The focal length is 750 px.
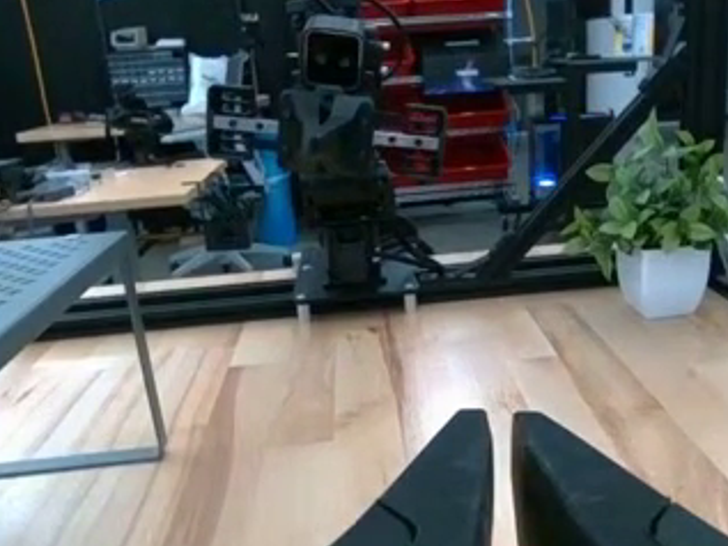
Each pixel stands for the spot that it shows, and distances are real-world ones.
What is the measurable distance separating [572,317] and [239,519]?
386 millimetres

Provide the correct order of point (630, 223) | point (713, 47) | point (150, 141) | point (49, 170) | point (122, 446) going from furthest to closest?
point (150, 141) > point (49, 170) > point (713, 47) > point (630, 223) > point (122, 446)

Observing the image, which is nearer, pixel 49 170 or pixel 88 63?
pixel 49 170

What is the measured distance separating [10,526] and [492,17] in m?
4.423

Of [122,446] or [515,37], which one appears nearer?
[122,446]

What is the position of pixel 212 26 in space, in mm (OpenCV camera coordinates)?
(-914, -1510, 4775)

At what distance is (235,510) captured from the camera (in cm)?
43.4

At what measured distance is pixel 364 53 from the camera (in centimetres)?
59.2

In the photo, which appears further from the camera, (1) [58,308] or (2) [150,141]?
(2) [150,141]

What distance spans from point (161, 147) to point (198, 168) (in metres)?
0.395

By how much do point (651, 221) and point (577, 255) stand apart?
18.3cm

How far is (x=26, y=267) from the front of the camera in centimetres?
40.2

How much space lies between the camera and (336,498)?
435 millimetres

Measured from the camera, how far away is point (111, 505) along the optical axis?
0.455m

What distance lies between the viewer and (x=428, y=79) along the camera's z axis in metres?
4.492

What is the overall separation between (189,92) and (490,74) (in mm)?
1837

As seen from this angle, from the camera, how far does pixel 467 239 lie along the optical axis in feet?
13.824

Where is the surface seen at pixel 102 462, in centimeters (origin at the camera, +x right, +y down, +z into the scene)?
(-17.3, 12.7, 50.7)

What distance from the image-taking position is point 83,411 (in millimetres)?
587

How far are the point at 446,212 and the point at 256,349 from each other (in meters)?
4.094

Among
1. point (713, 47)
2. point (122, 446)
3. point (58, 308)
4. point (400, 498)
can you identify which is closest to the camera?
point (400, 498)

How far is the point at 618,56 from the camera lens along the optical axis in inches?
154.14

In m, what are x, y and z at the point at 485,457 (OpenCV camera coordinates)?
(0.014, 0.022, 0.085)
